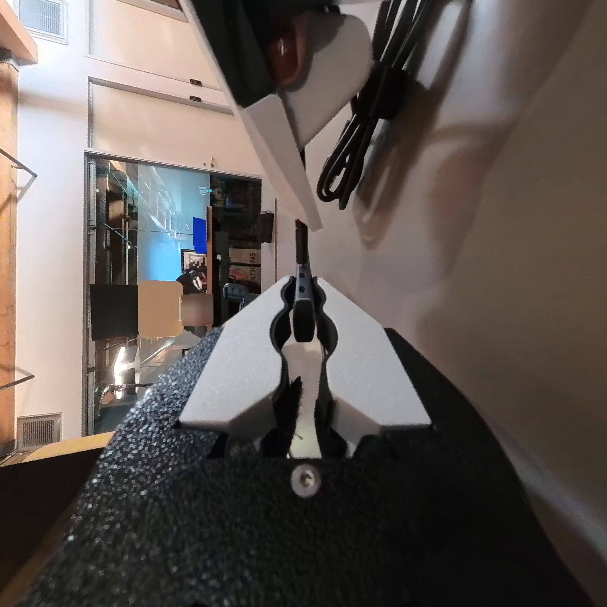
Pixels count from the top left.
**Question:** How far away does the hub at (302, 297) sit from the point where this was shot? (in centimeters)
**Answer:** 11.2 cm.

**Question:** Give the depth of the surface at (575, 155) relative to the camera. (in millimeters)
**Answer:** 76 mm.

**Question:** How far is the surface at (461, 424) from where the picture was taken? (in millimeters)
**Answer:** 64 mm.

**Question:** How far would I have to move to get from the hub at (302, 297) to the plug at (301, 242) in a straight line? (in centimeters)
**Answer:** 4.4 cm.

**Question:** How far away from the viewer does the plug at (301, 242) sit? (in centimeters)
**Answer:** 14.3 cm.

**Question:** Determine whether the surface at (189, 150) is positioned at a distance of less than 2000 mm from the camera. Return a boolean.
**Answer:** False

